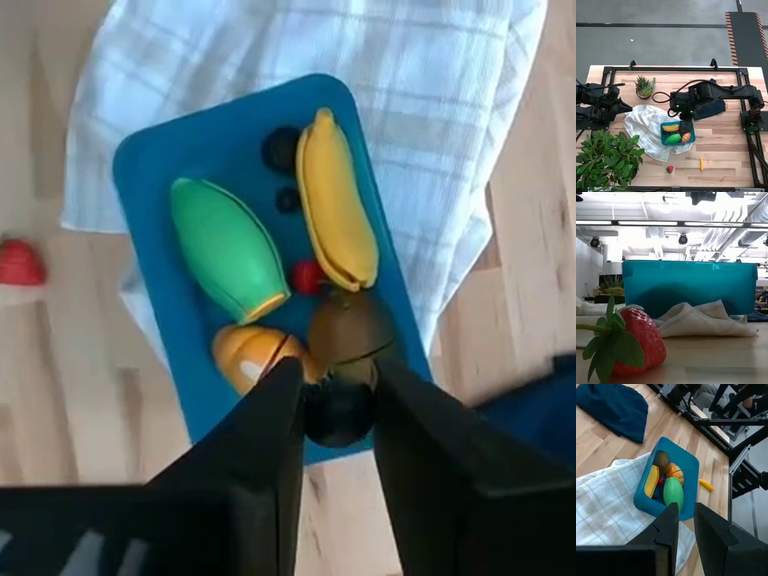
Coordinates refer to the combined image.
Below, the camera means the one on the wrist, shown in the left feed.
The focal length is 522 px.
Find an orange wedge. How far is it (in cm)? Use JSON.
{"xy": [248, 348], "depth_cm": 29.6}
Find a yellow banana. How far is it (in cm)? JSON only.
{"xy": [338, 202], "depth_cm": 28.3}
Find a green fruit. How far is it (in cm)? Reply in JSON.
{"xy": [227, 248], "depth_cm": 28.3}
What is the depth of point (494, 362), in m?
0.331
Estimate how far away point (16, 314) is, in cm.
37.1
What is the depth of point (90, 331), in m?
0.365
